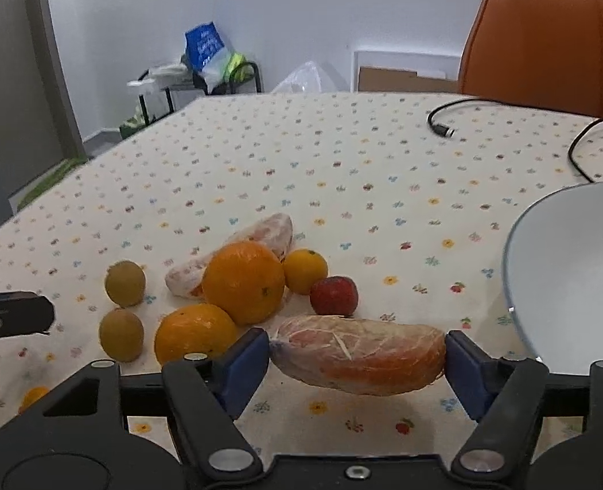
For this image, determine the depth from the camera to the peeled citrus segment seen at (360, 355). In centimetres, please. 12.7
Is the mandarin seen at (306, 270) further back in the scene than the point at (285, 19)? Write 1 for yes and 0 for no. 0
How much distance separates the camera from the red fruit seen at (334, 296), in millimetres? 209
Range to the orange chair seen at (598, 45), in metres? 0.470
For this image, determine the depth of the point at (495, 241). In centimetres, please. 24.7
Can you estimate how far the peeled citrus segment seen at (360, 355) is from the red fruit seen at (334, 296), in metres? 0.082
